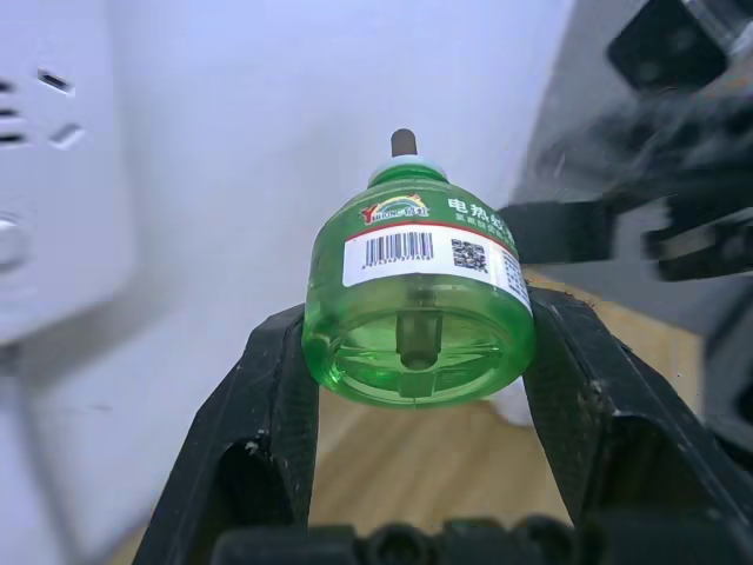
The estimated width of the green bottle is 48 mm.
